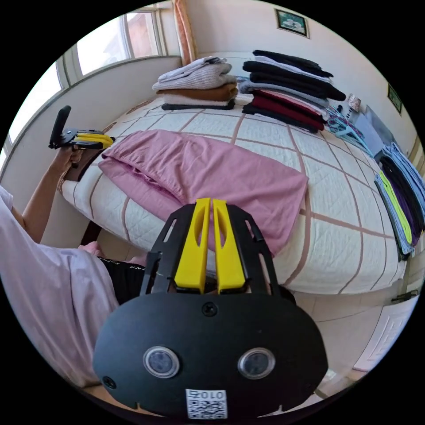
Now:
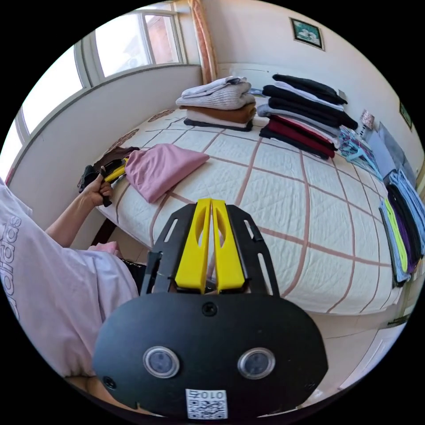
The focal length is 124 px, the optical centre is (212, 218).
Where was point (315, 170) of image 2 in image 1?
[306, 142]
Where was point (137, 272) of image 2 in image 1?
[113, 271]
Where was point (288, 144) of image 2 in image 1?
[274, 119]
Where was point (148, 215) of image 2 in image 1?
[119, 202]
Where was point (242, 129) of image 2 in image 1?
[224, 107]
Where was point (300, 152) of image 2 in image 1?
[287, 125]
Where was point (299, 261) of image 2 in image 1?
[305, 235]
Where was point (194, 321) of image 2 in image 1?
on the gripper
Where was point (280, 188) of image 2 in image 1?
[269, 156]
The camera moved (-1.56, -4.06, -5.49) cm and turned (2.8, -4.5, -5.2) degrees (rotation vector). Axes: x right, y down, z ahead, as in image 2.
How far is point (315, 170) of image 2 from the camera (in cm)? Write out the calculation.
Same point in image 1: (306, 142)
Lens distortion: too large to triangulate
Depth ~ 35.0 cm
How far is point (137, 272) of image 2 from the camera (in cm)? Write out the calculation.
Same point in image 1: (113, 271)
Lens distortion: too large to triangulate
Depth ~ 29.3 cm
